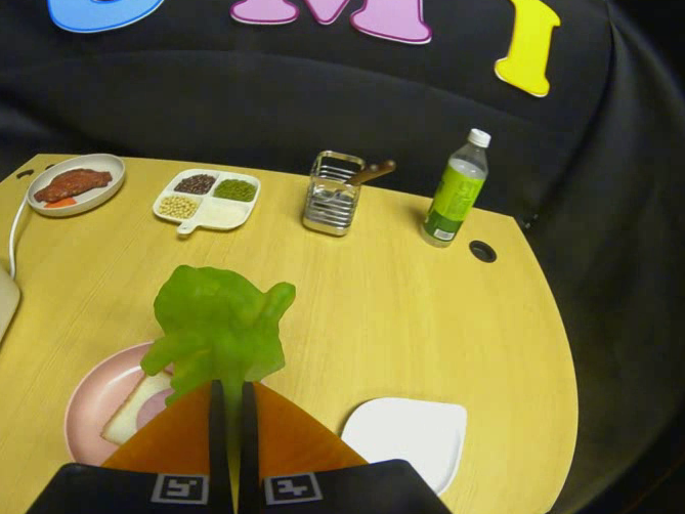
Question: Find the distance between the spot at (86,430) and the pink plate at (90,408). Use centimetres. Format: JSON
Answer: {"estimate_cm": 2.7}

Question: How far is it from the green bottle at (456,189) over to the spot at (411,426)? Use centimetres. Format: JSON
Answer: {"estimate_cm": 36.3}

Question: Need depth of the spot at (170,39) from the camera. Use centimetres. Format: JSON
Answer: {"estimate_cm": 43.5}

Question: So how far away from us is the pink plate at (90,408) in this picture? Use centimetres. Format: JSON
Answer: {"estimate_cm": 20.9}

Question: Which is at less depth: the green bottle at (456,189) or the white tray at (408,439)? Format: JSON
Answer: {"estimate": "white tray"}

